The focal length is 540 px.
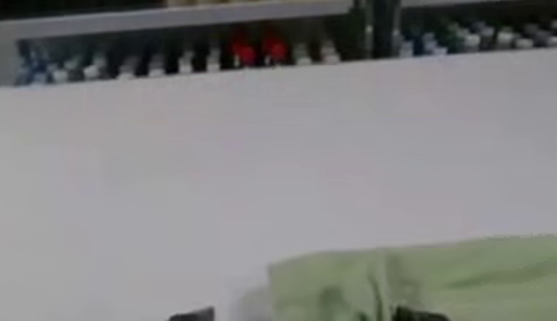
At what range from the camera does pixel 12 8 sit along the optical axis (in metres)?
1.14

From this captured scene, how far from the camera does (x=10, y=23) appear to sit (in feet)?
3.64

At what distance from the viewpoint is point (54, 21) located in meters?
1.12

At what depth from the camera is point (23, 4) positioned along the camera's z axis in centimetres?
114.7

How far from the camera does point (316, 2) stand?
116.0cm

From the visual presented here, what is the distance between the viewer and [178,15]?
1130mm
